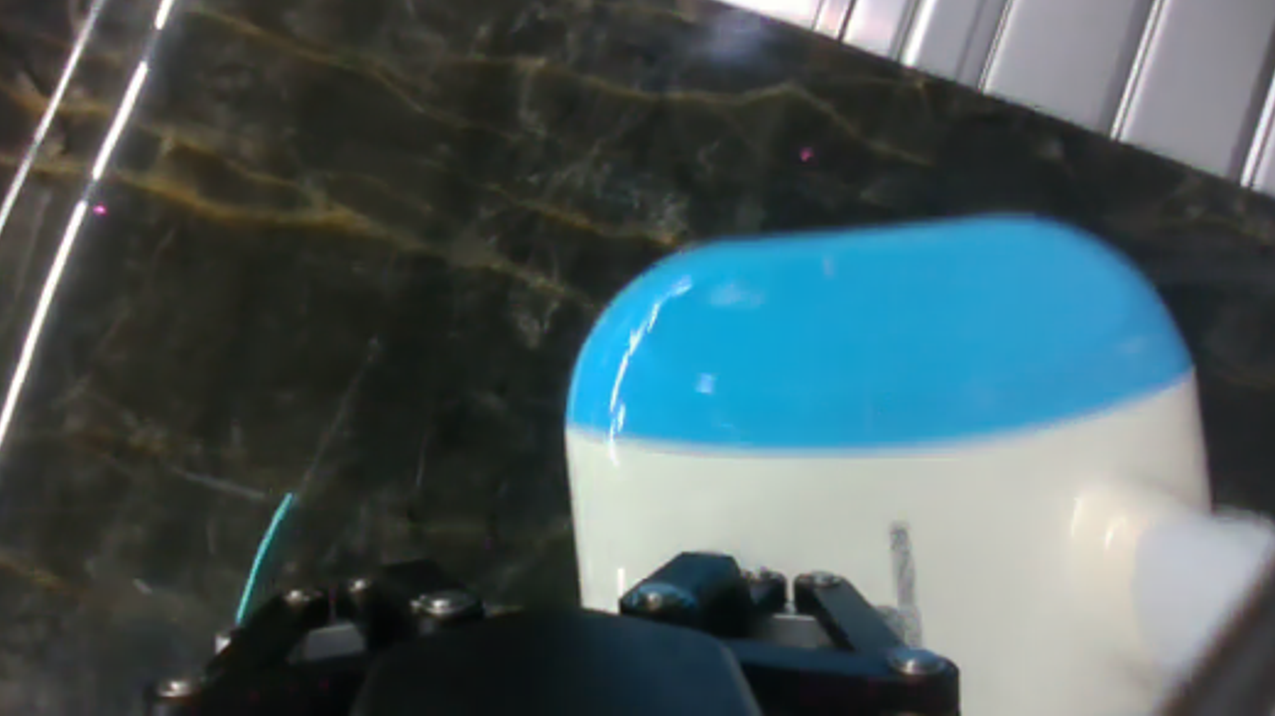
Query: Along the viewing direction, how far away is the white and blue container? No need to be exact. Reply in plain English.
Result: About 266 mm.
